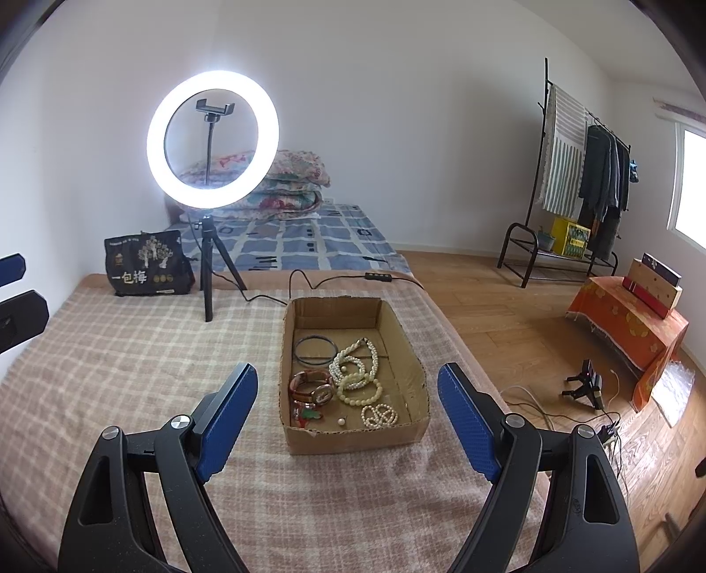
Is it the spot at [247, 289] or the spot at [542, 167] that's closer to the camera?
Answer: spot at [247, 289]
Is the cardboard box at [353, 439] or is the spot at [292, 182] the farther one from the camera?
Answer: spot at [292, 182]
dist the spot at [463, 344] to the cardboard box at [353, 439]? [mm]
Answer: 343
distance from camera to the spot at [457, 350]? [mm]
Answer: 441
